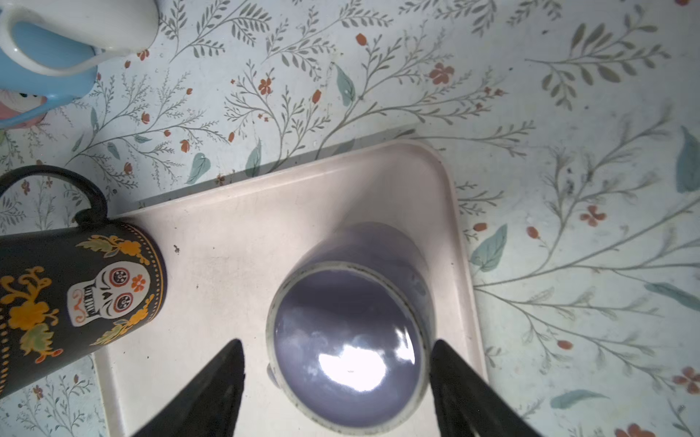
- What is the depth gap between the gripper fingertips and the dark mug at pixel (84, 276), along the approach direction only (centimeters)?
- 8.5 cm ahead.
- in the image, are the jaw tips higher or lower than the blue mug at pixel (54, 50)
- In the image, the jaw tips appear lower than the blue mug at pixel (54, 50).
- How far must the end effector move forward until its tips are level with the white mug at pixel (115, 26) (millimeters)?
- Roughly 187 mm.
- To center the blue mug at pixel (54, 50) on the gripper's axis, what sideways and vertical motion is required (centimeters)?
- The in-plane displacement from the gripper axis to the blue mug at pixel (54, 50) amounts to 25.4 cm left and 11.1 cm up.
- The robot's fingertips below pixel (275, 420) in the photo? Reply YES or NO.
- NO.
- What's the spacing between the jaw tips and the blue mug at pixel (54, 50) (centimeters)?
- About 34.3 cm.
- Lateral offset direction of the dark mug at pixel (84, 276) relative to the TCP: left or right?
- Pretty sure it's left.
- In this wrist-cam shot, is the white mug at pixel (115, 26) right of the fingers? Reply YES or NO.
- NO
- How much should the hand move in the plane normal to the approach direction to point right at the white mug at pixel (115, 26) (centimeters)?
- It's 18.1 cm left and 12.6 cm up in the gripper's frame.
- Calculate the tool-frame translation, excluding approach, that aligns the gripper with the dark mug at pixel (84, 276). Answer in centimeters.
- In the gripper's own frame, pointing the fingers straight at the dark mug at pixel (84, 276) calls for a shift of 18.8 cm left and 3.6 cm down.
